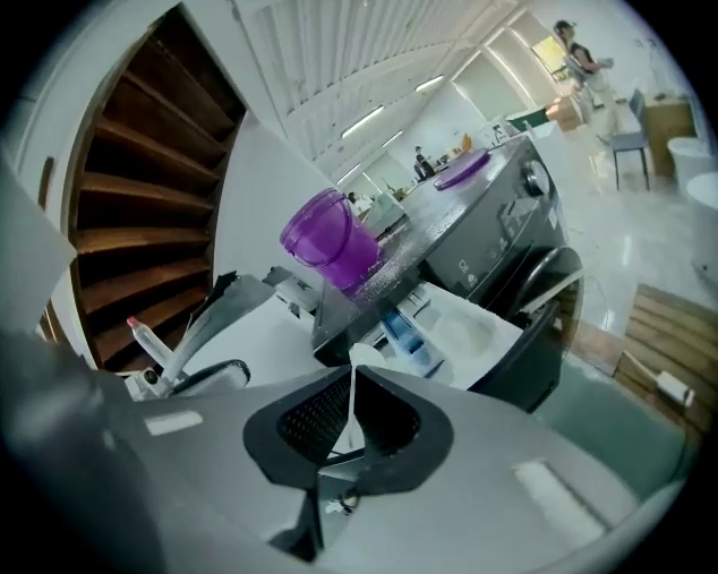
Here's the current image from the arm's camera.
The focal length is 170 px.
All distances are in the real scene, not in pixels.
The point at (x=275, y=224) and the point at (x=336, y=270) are 136.7 cm apart.
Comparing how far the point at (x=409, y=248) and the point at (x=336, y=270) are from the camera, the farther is the point at (x=336, y=270).
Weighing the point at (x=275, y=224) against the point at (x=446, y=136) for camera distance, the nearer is the point at (x=275, y=224).
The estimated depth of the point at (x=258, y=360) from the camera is 37.2 cm.
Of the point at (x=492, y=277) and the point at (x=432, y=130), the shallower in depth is the point at (x=492, y=277).
